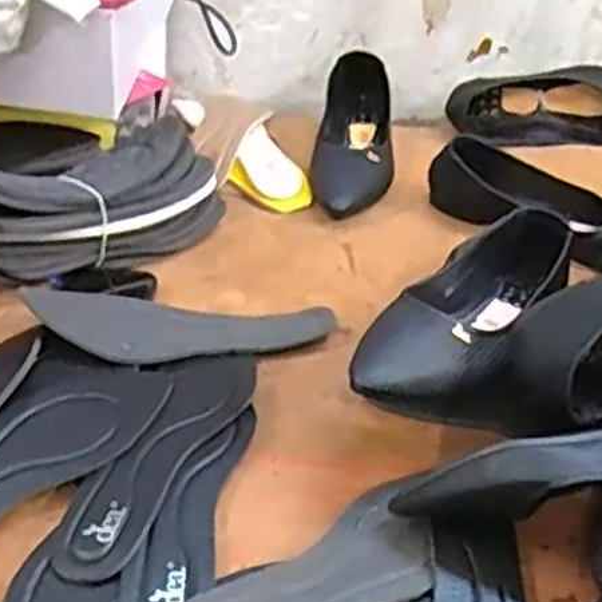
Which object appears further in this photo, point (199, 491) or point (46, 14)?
point (46, 14)

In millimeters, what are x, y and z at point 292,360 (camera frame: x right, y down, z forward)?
(-7, 49, 710)

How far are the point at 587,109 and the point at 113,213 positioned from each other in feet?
1.870

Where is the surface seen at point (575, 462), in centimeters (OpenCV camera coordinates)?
(16.0, 9.4, 49.2)

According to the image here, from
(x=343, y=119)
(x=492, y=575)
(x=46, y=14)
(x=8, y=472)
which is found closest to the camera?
(x=492, y=575)

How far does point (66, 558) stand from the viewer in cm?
53.9

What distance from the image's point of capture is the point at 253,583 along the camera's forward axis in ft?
1.648

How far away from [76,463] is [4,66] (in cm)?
36.9

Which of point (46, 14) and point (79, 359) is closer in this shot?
point (79, 359)

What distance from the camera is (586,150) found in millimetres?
982

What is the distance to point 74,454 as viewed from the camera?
595 millimetres

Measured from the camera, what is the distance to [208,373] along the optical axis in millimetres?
682

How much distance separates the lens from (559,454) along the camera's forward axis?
497mm

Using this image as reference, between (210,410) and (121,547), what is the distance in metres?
0.137

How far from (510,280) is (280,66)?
1.603 ft

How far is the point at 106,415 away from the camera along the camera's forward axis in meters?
0.622

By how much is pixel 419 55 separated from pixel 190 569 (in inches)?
27.87

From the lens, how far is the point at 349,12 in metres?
1.031

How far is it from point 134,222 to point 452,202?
32.1 centimetres

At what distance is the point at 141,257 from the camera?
81.7cm

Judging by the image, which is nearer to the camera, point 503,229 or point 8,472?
point 8,472

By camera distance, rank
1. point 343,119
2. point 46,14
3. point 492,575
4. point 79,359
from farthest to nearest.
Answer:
point 343,119
point 46,14
point 79,359
point 492,575

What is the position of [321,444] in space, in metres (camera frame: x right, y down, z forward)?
(0.016, 0.108, 0.645)
